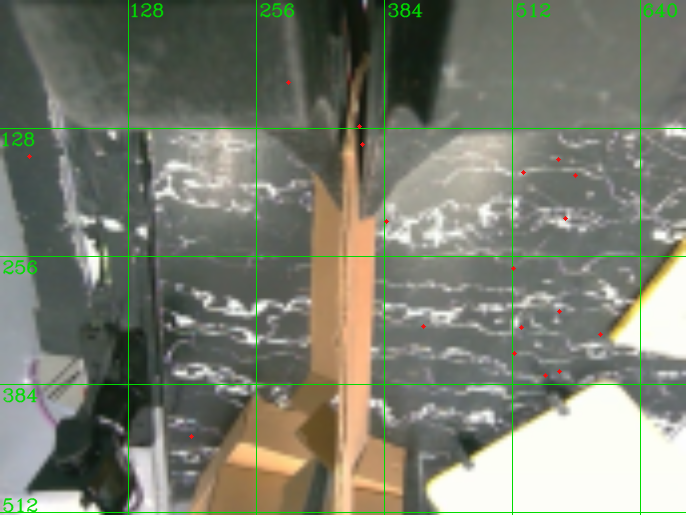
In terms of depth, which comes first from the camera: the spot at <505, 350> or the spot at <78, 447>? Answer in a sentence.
It looks like the spot at <78, 447> is nearer.
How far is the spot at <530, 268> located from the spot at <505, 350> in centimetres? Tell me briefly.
Roughly 11.6 cm.
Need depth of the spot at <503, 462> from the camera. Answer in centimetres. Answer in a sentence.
I'd estimate 55.1 cm.
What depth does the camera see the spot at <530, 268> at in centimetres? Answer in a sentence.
It's about 44.5 cm away.
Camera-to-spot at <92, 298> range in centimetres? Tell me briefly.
45.2 cm.
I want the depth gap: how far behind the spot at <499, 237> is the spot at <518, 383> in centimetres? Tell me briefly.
Looks like 10.8 cm.
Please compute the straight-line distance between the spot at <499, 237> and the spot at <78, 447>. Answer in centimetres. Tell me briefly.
Estimated: 45.2 cm.
